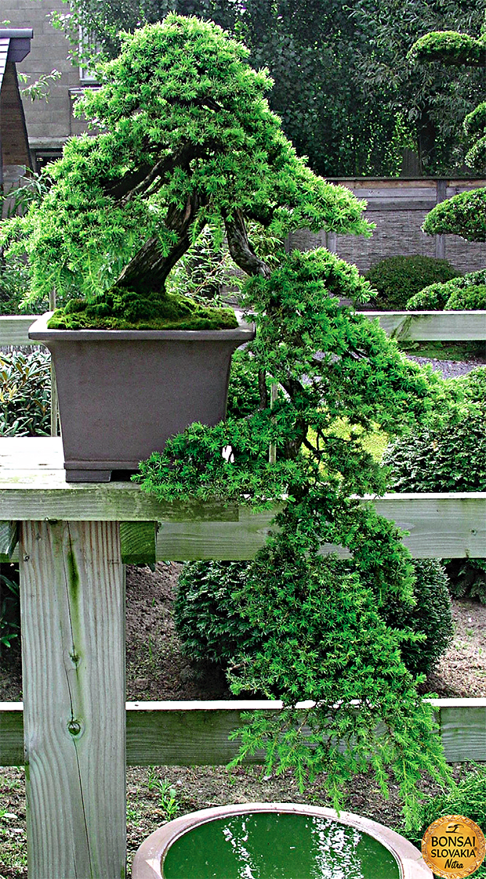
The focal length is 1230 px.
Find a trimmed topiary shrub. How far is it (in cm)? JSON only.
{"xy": [236, 633], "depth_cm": 282.3}
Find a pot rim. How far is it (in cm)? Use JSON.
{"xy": [138, 334], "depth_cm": 161.0}
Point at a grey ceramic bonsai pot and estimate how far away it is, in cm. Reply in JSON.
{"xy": [135, 389], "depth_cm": 165.5}
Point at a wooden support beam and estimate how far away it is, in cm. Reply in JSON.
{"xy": [406, 510], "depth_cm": 195.8}
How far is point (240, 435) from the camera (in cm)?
162.5
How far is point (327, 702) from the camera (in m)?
1.554
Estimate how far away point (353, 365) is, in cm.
158.7
